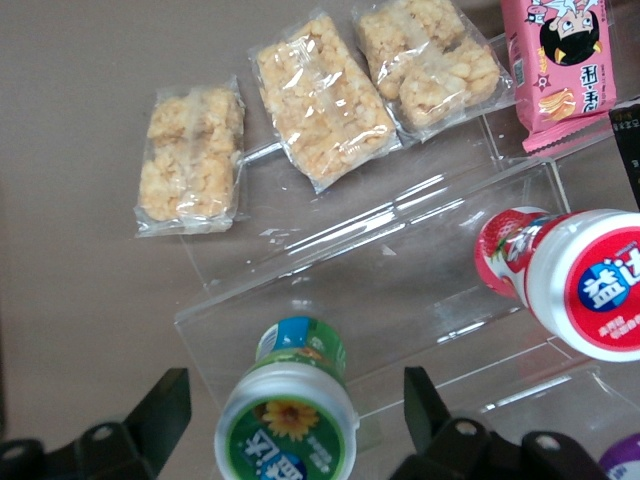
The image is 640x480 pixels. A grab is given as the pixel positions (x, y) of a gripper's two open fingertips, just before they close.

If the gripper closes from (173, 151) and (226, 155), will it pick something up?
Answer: No

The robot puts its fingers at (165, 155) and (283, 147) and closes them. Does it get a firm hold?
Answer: No

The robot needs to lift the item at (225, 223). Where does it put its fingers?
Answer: [[140, 159], [259, 156]]

